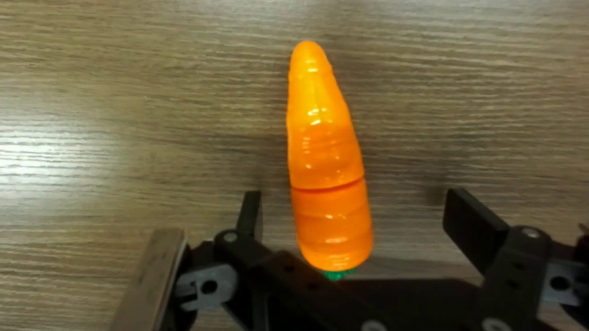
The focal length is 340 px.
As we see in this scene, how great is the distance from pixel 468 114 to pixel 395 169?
0.044 metres

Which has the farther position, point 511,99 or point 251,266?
point 511,99

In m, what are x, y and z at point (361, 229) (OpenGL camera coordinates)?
(0.028, -0.027, -0.144)

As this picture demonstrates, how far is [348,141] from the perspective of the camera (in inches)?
5.46

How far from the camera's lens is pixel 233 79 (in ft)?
0.525

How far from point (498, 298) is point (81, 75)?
0.186 meters

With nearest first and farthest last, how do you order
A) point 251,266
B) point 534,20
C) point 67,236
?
point 251,266 → point 534,20 → point 67,236

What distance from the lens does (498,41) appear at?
0.504ft

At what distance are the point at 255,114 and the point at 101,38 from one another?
0.257ft

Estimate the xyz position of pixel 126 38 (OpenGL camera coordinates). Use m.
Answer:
(-0.078, 0.059, -0.156)

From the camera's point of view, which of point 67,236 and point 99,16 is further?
point 67,236

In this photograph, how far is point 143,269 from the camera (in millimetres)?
98

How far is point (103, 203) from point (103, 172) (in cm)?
1.8

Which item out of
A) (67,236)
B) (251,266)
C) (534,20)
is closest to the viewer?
(251,266)

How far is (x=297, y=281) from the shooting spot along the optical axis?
86 mm

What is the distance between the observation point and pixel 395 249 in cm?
18.5

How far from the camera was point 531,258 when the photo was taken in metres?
0.095

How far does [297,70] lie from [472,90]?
8.5 centimetres

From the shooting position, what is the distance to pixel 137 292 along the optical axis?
0.291 ft

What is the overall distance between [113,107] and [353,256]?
134 mm

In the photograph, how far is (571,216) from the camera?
175 mm

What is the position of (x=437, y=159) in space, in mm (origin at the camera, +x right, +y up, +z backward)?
(72, 3, -170)

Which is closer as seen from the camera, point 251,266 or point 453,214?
point 251,266
